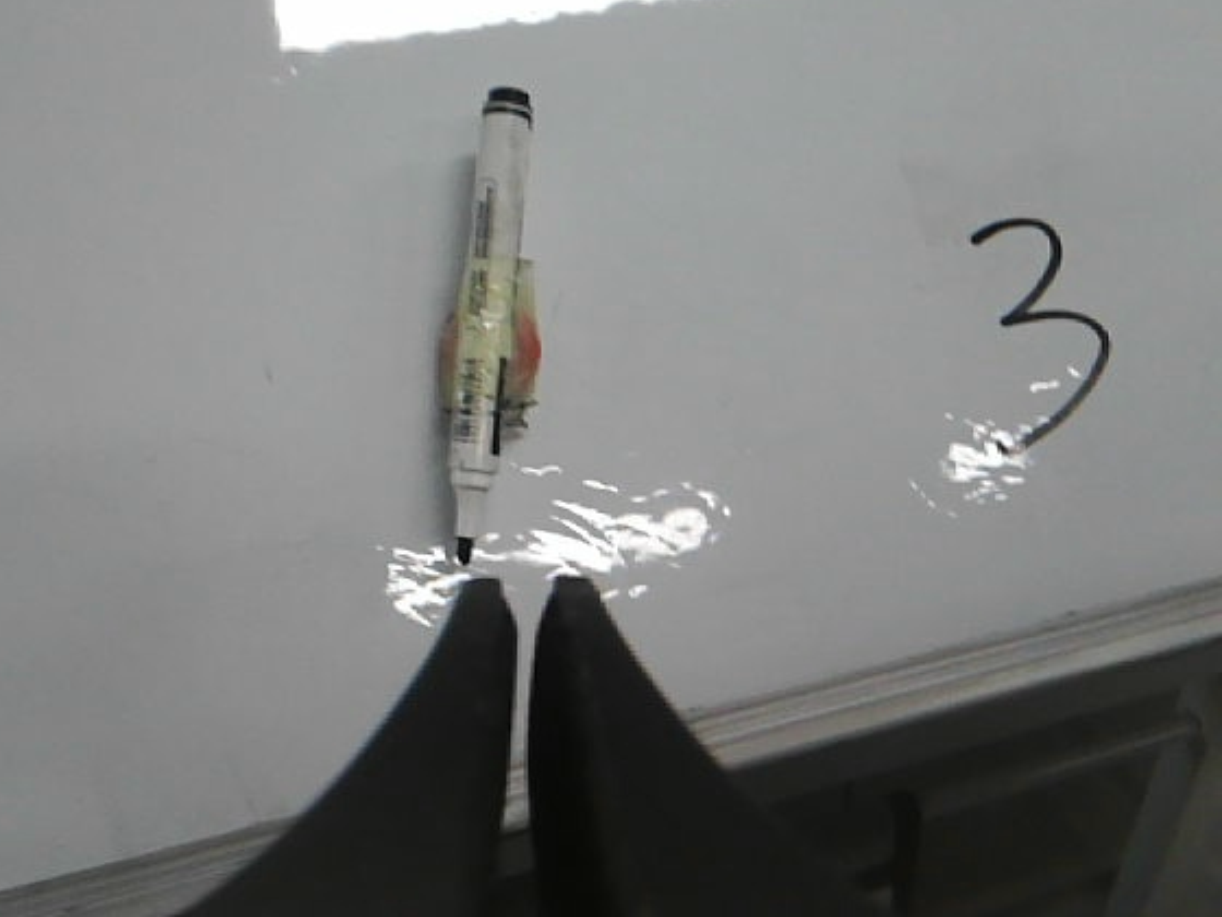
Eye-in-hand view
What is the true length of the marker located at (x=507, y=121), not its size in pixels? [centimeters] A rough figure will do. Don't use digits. thirteen centimetres
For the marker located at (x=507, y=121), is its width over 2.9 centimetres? no
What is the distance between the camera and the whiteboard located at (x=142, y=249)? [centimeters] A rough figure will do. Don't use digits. thirty-one centimetres
